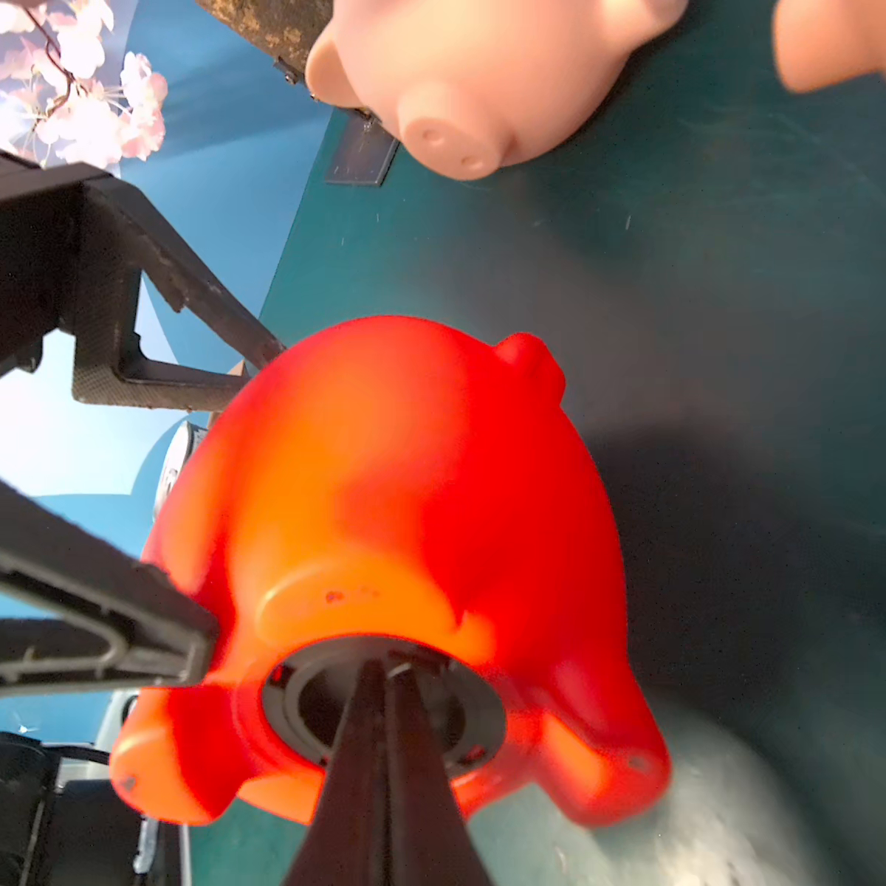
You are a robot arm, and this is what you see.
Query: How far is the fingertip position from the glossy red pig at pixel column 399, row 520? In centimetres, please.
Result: 4.3
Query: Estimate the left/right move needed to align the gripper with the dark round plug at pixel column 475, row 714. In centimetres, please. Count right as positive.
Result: 1.7
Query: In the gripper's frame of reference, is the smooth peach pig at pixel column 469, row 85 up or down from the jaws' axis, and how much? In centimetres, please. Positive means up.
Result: 10.5
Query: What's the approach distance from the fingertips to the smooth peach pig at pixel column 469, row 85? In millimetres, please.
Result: 127
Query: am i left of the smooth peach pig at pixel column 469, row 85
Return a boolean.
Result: true
